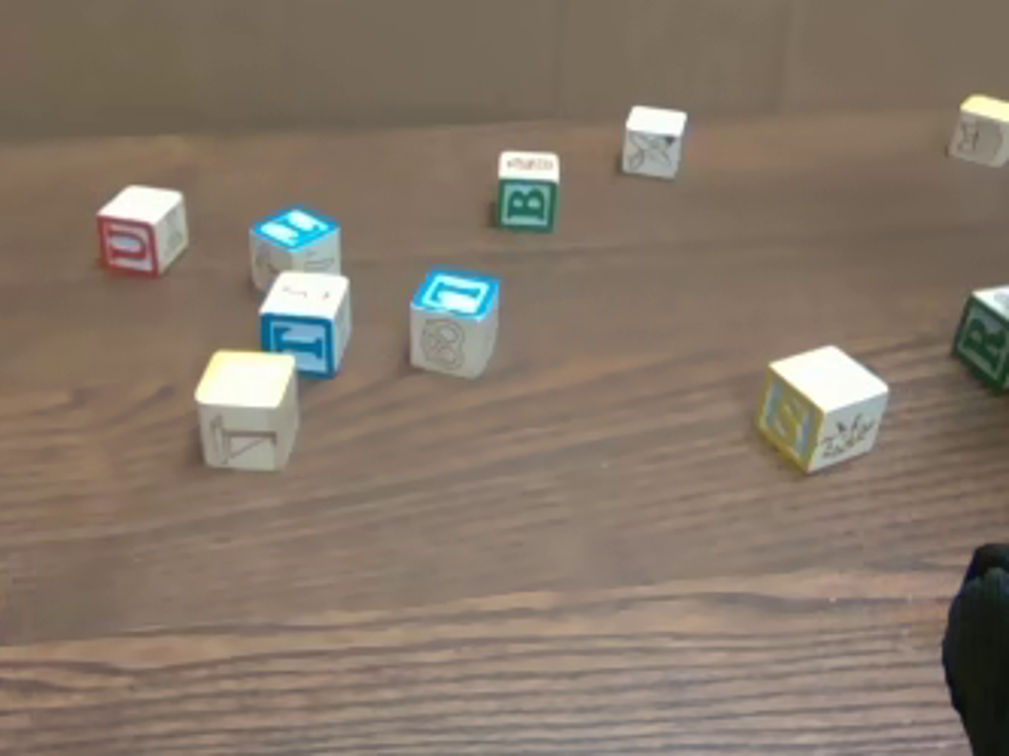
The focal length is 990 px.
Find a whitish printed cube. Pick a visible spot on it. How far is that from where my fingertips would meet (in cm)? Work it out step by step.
Where the fingertips would meet: pixel (418, 597), depth ≈ 9.5 cm
Whitish printed cube: pixel (822, 411), depth ≈ 33.8 cm
Forward = object depth − fingertip depth = 33.8 − 9.5 = 24.3 cm
Right of the fingertips ≈ 13.6 cm
Down from the fingertips ≈ 2.2 cm
Distance = √(forward² + right² + down²) = √(24.3² + 13.6² + 2.2²) = 27.9 cm
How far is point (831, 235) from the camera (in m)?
0.51
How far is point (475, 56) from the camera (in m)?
0.63
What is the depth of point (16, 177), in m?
0.56
